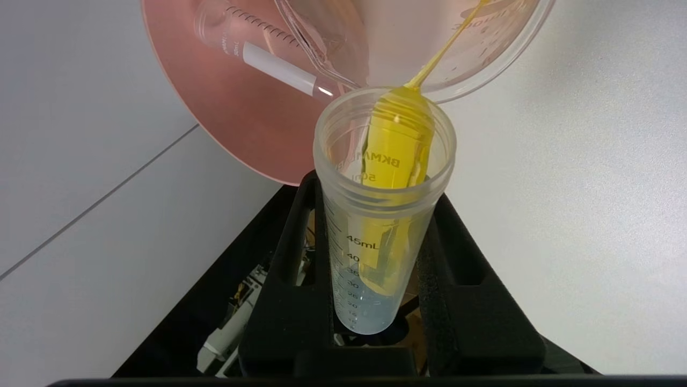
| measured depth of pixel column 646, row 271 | 23.3 cm |
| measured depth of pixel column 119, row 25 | 26.2 cm |
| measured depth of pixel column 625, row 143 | 18.5 cm |
